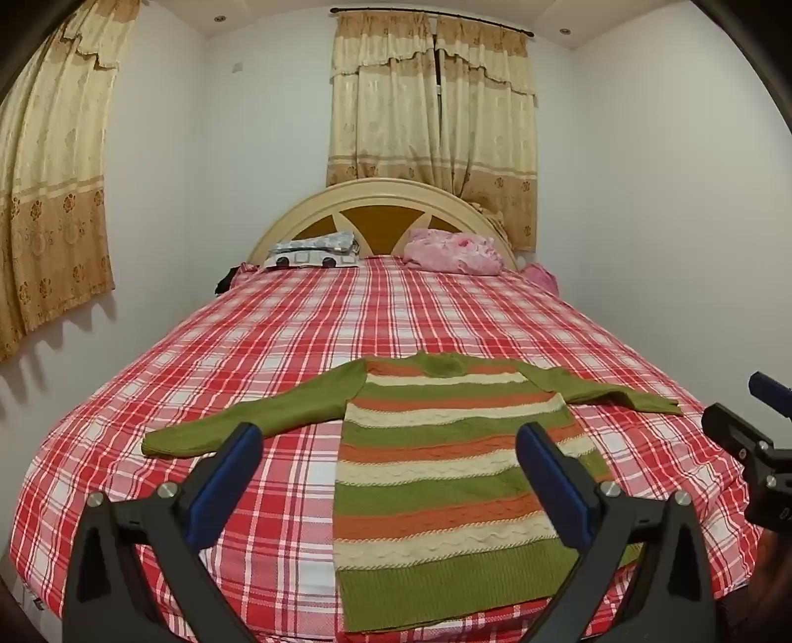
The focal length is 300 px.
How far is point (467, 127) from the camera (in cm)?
166.7
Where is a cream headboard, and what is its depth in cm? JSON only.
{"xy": [380, 210], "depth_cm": 189.1}
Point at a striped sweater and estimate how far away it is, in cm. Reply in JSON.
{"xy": [441, 528], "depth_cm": 30.4}
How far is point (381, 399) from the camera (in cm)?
54.6
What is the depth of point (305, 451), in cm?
43.0
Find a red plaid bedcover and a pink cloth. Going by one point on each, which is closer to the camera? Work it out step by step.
Red plaid bedcover: at (284, 327), depth: about 86.8 cm
Pink cloth: at (438, 251), depth: about 165.0 cm
Comparison: 86.8 < 165.0
Closer: red plaid bedcover
